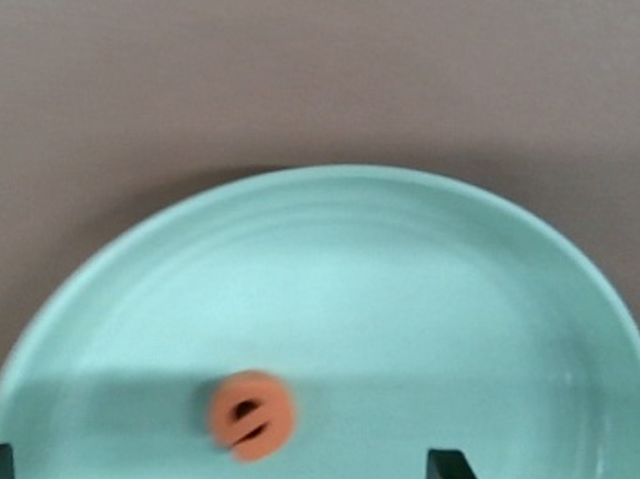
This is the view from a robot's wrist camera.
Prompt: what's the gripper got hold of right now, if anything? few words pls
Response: nothing

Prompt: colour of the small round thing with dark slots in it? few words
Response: orange

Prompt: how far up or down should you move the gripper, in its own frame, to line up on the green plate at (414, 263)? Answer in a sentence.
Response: Measured in the wrist cam image, the green plate at (414, 263)'s vertical distance from the end effector's aim line is 3.8 centimetres up.

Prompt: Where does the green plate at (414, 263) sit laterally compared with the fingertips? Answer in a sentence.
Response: Centering the tool tip on the green plate at (414, 263) calls for a sideways translation of 5.3 centimetres to the right.

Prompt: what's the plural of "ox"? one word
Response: oxen

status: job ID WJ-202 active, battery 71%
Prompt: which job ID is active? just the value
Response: WJ-202

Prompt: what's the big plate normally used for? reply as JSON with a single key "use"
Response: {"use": "serving food"}

